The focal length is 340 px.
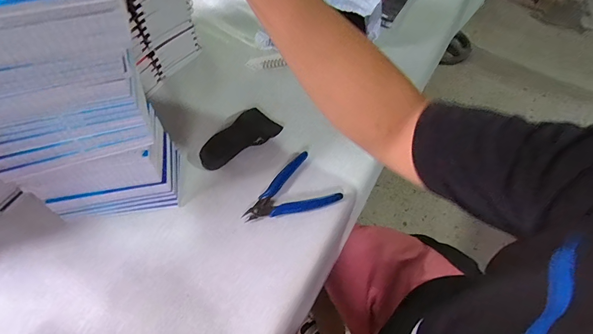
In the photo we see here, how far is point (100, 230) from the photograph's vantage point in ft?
1.297

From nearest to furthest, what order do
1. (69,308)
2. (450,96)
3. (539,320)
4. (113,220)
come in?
(539,320)
(69,308)
(113,220)
(450,96)

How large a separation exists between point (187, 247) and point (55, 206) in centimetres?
14.9

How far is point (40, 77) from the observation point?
0.867ft

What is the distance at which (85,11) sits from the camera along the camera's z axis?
9.26 inches

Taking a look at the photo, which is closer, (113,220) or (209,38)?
(113,220)

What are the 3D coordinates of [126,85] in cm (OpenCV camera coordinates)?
(-14.5, -6.9, 29.3)

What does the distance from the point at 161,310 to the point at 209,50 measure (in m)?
0.406

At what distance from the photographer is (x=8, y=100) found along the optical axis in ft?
0.881

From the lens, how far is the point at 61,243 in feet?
1.267

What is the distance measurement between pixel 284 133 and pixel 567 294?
34.6 cm

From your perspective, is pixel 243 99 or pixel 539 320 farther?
pixel 243 99

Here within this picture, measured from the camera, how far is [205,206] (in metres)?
0.421

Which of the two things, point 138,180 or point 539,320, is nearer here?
point 539,320

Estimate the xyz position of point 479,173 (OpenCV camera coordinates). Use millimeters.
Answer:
(135, 5, 254)

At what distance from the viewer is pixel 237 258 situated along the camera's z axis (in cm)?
38.4

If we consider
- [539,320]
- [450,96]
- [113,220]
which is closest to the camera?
[539,320]

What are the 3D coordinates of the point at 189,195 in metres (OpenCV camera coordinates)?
(-0.133, 0.035, 0.428)

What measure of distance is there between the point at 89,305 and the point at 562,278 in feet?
1.327

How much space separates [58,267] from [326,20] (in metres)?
0.373

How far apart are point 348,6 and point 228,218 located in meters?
0.350

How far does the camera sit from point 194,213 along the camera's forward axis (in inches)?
16.34

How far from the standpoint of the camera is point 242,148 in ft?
1.517
